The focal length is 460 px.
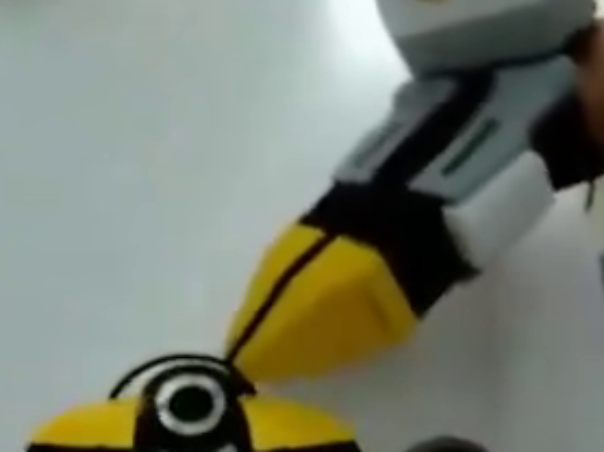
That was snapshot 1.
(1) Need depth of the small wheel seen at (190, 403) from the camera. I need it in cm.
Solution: around 12.4 cm
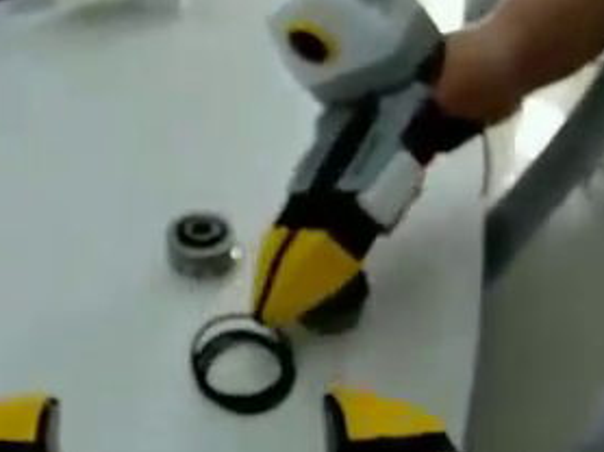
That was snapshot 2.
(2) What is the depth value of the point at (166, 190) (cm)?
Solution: around 33.0 cm
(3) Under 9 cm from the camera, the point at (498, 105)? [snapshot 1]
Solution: nope
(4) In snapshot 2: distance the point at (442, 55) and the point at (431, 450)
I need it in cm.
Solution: around 20.7 cm
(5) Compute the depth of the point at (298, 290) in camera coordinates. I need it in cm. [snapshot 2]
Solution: around 20.5 cm
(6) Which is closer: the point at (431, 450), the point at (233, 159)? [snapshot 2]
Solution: the point at (431, 450)
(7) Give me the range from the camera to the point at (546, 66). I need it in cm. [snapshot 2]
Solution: around 24.1 cm
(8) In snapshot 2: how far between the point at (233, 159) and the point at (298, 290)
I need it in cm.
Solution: around 19.7 cm
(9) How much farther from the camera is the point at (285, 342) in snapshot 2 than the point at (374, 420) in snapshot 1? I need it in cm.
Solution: 8.5 cm
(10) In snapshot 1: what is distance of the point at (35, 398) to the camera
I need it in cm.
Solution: around 13.3 cm
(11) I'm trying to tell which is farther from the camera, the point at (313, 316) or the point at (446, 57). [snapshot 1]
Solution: the point at (446, 57)
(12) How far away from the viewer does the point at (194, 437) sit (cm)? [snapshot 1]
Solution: around 11.4 cm
